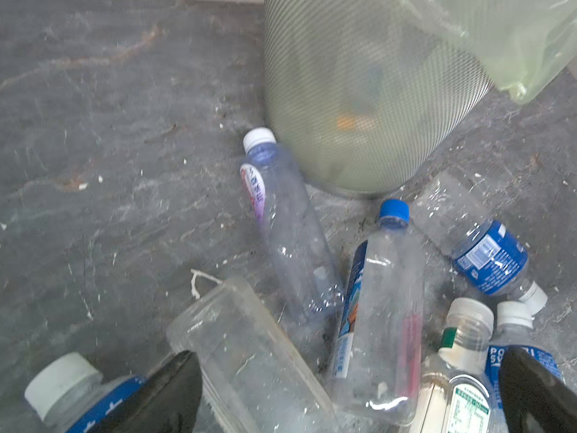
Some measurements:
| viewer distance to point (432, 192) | 0.320 m |
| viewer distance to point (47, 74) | 0.385 m |
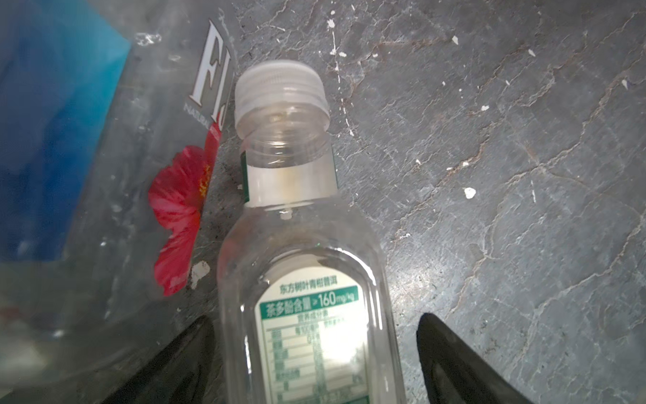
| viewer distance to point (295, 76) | 0.094 m |
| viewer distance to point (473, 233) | 0.148 m |
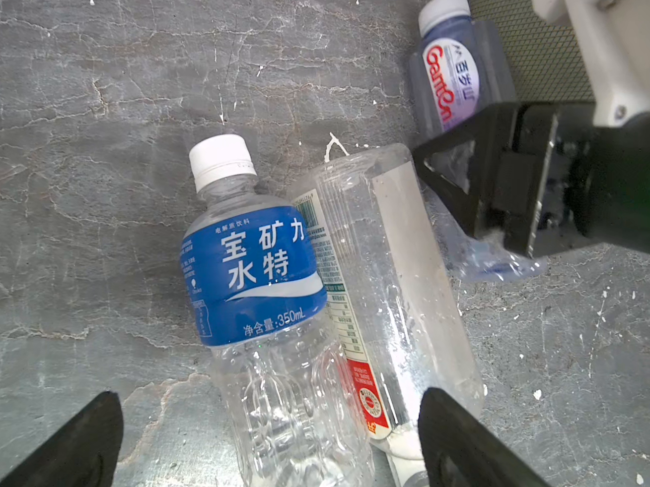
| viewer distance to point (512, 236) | 0.177 m |
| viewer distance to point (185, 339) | 0.176 m |
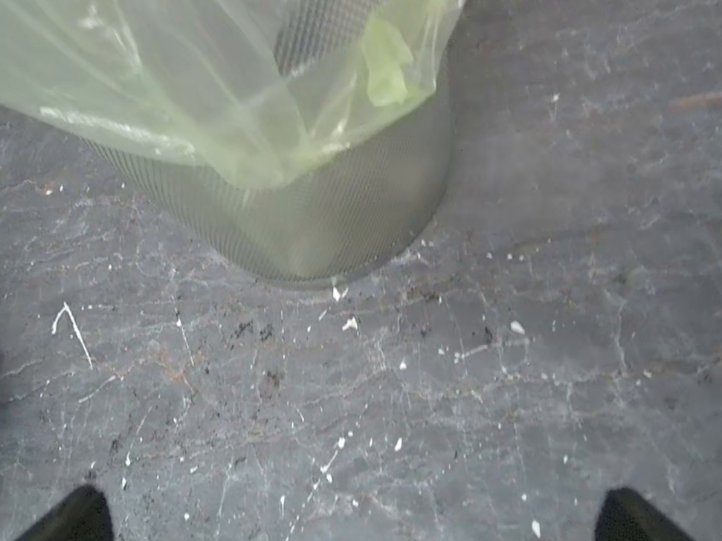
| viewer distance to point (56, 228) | 0.464 m |
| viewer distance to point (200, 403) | 0.362 m |
